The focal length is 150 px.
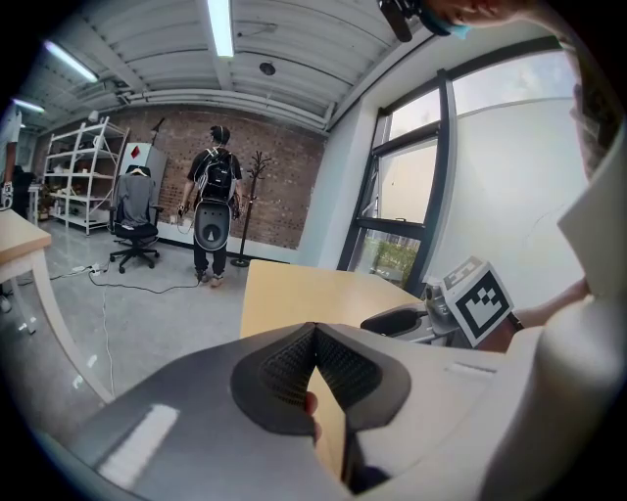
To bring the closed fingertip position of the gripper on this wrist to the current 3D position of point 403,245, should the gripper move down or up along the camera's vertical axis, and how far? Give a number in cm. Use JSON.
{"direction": "up", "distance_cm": 10.1}

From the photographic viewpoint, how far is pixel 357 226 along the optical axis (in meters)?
1.644

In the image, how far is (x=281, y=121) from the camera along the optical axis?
6.858 feet

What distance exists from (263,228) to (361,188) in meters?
1.715

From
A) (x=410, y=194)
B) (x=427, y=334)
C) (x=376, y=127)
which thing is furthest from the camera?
(x=376, y=127)

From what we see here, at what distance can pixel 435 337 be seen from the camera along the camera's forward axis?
4.64 inches

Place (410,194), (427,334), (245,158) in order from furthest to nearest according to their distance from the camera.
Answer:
(245,158) → (410,194) → (427,334)

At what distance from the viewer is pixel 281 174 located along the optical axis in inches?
92.34

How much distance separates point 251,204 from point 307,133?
1.665 m

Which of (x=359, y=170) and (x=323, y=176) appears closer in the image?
(x=359, y=170)

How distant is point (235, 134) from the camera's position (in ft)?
6.365

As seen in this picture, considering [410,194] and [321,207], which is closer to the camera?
[410,194]

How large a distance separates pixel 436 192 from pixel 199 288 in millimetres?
2215

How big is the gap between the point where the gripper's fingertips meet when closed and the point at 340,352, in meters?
0.031

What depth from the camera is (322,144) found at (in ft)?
7.855

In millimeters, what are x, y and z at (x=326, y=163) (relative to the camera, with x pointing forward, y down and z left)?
(2155, -1385, -219)

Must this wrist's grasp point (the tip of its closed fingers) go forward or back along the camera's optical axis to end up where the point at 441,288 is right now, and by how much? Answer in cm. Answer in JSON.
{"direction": "forward", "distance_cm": 4.6}

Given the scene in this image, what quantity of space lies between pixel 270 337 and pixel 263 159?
2.738 metres

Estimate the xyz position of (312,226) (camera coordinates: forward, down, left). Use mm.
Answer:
(2193, -363, 13)

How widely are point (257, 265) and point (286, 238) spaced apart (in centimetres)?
222.0

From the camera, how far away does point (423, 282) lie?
0.816 metres

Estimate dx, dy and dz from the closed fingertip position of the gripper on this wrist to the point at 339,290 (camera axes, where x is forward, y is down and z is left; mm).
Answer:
(337, 69, -74)

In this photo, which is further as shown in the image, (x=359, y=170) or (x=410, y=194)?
(x=359, y=170)

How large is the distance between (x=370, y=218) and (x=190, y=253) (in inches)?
103.94

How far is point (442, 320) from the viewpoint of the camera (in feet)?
0.421

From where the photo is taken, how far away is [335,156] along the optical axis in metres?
1.822

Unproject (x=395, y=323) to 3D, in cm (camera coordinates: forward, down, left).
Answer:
(21.1, 12.0, -13.5)
